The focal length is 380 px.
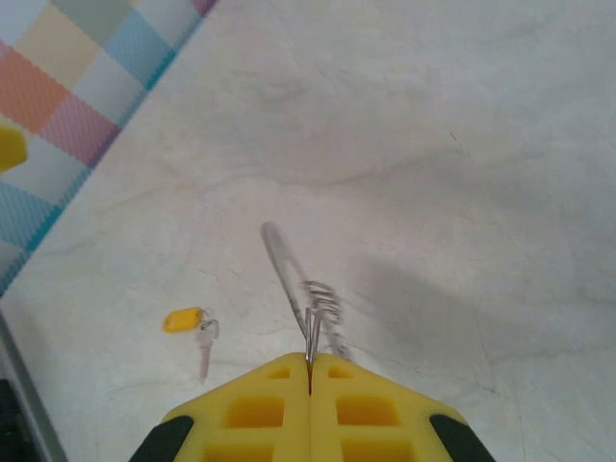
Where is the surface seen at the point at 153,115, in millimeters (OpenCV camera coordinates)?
(-234, -183, 588)

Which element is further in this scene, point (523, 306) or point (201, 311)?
point (201, 311)

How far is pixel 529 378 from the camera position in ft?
0.75

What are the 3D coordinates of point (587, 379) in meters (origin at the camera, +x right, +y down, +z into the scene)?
(0.163, 0.085, 0.215)

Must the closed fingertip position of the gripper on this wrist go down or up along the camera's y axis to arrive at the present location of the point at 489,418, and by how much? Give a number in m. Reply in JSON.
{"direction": "down", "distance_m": 0.079}

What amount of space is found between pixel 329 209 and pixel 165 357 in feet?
0.71

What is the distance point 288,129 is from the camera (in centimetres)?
42.6

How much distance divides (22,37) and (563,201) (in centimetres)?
69.4

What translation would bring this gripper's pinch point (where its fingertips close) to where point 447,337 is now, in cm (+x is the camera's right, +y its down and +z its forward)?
(9.8, 3.7, 16.7)

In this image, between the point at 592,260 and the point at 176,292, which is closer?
the point at 592,260

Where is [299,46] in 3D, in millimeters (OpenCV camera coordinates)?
(-5, -238, 482)

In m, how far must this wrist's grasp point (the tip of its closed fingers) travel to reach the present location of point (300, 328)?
0.23

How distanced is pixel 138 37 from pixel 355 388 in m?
0.74

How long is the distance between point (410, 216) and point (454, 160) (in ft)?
0.20

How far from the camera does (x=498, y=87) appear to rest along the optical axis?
0.32 metres

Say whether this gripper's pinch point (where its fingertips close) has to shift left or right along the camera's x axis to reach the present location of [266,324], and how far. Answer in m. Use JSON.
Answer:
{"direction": "left", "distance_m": 0.034}

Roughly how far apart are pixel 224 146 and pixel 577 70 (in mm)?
358

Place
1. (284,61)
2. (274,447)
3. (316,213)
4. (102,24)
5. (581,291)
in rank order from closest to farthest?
(274,447)
(581,291)
(316,213)
(284,61)
(102,24)

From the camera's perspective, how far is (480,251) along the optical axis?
273 millimetres

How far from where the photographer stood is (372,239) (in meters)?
0.32

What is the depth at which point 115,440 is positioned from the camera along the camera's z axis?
1.171 ft

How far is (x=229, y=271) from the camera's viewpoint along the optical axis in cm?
37.8

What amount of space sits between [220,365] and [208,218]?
0.544 feet

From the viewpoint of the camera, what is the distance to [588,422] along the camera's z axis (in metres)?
0.21

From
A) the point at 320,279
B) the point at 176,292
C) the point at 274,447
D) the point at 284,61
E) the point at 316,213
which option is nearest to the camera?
the point at 274,447

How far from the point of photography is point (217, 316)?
0.36 m
